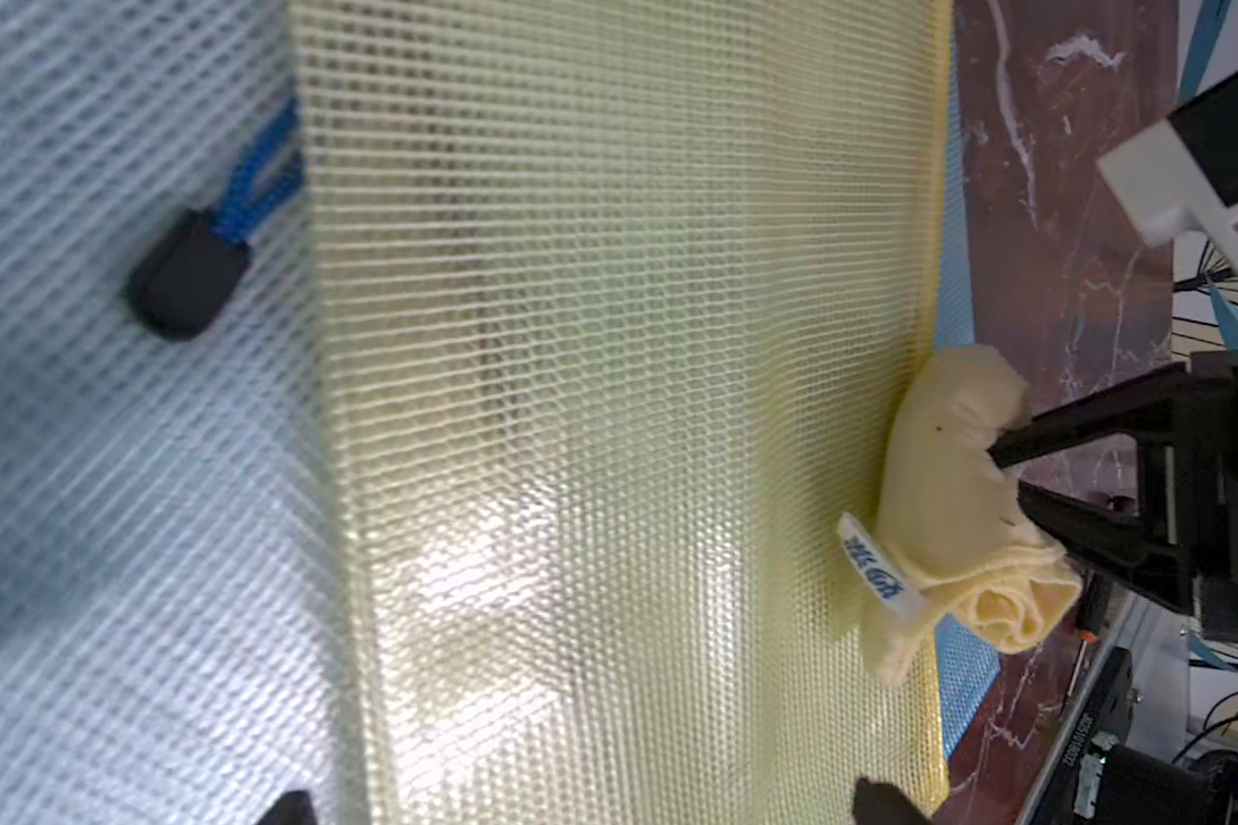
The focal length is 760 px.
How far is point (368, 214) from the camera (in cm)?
13.7
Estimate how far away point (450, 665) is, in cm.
15.9
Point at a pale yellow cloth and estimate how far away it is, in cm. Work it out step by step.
Pixel: (971, 550)
Edge pixels: (908, 387), (975, 633)
Size in the image = √((975 - 908)² + (633 - 387)²) = 255 px
Physical size ≈ 7.9 cm
Depth = focal length · physical size / size in the image = 760 · 7.9 / 255 = 23.5 cm
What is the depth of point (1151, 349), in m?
0.54
